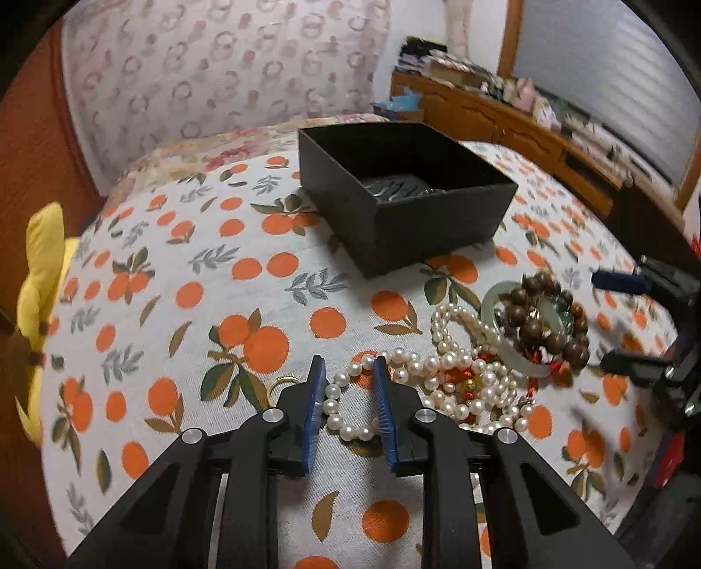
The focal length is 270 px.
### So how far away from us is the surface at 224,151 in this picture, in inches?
36.8 inches

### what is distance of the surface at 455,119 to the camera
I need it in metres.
1.365 metres

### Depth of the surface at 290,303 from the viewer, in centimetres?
15.4 centimetres

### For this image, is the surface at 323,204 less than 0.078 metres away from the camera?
Nope

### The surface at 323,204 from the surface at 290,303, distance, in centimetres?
8.3 centimetres

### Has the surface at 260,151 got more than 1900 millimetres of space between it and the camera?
Nope

